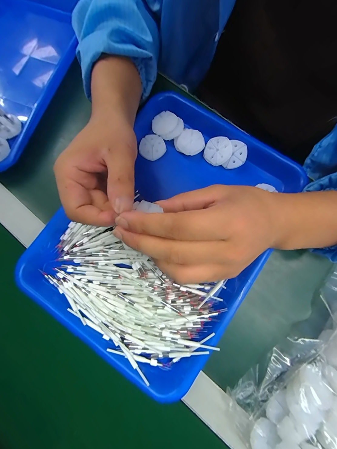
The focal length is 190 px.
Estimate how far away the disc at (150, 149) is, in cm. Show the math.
Endpoints: (138, 148), (166, 148)
Physical span ≈ 4.1 cm
Apparent span = 166 - 138 = 28 px
Depth = focal length × physical span / apparent span = 190 × 4.1 / 28 = 27.8 cm
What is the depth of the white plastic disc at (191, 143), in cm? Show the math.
Endpoints: (173, 142), (204, 142)
Physical span ≈ 4.4 cm
Apparent span = 204 - 173 = 31 px
Depth = focal length × physical span / apparent span = 190 × 4.4 / 31 = 27.0 cm
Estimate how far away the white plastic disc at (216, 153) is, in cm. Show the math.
Endpoints: (217, 136), (217, 166)
Physical span ≈ 4.2 cm
Apparent span = 166 - 136 = 30 px
Depth = focal length × physical span / apparent span = 190 × 4.2 / 30 = 26.6 cm
